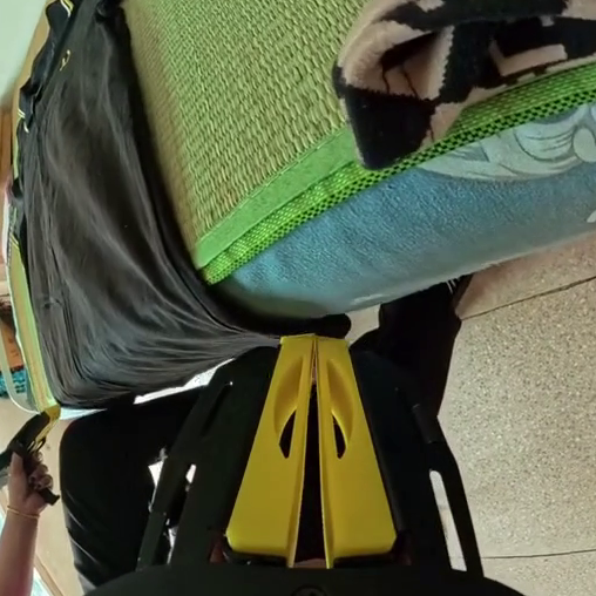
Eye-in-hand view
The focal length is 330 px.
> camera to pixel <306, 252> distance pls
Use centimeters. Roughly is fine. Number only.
14
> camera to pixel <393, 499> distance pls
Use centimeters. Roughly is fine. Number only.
6
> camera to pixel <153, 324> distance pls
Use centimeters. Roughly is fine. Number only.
22
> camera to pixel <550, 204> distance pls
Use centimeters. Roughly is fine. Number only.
9
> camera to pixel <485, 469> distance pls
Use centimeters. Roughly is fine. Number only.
56
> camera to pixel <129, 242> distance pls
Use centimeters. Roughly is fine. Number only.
21
